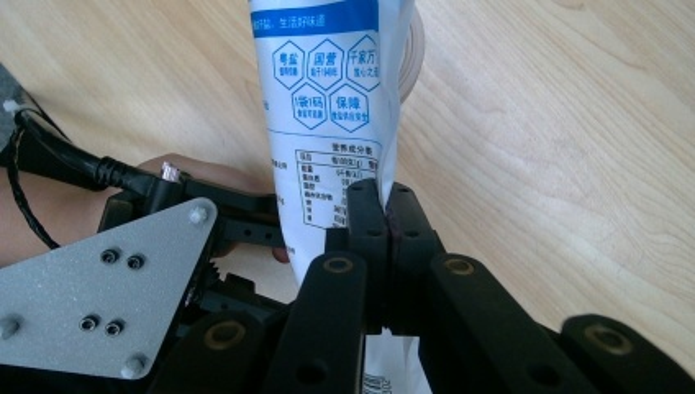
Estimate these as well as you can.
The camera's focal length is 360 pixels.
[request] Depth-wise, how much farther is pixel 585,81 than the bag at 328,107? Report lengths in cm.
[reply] 15.2 centimetres
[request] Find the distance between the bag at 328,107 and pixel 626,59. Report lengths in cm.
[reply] 27.1 centimetres
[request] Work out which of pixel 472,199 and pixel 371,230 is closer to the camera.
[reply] Pixel 371,230
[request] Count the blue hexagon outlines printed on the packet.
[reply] Five hexagons
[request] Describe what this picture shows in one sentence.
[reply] A black gripper holds a white and blue plastic packet with Chinese text above a light wood-grain surface, with part of a person's arm and a grey metal plate at the left.
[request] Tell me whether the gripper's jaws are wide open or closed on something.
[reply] The jaws are closed on the packet.
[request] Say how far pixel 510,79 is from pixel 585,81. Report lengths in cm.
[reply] 5.5 centimetres
